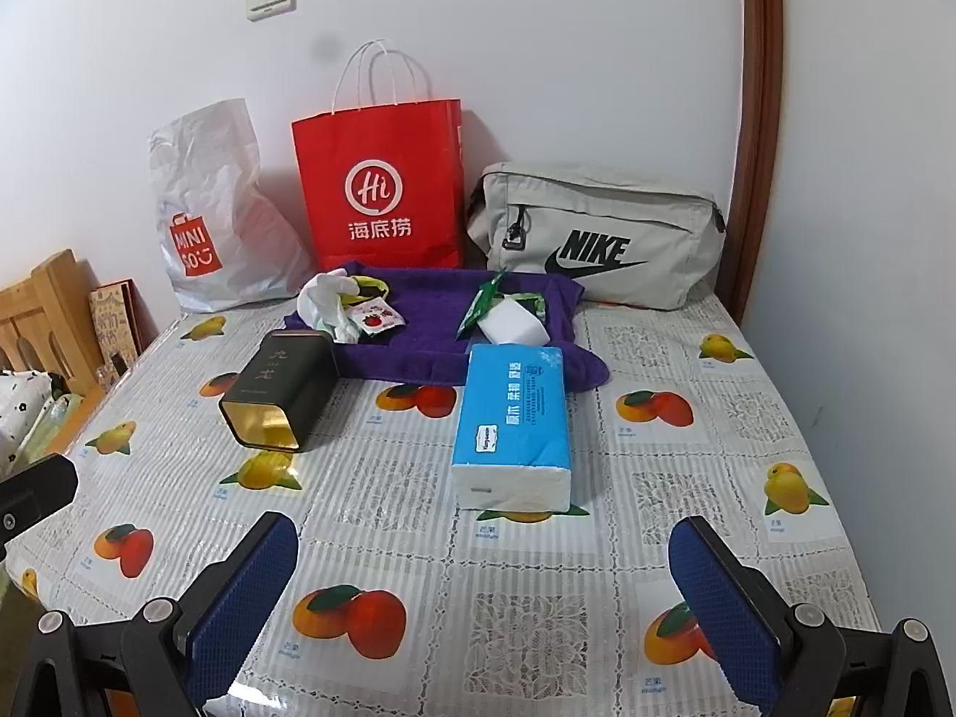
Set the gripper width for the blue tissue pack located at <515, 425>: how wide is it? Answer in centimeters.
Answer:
8.6 centimeters wide.
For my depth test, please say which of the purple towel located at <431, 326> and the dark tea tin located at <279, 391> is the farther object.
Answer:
The farther one is the purple towel.
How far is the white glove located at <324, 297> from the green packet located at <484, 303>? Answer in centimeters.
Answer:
That's roughly 19.5 centimeters.
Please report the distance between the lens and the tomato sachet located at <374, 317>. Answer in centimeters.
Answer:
Roughly 54.2 centimeters.
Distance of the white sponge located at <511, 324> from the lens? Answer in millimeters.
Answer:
469 millimeters, roughly.
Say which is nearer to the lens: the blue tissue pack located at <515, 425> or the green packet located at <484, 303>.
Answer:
The closer one is the blue tissue pack.
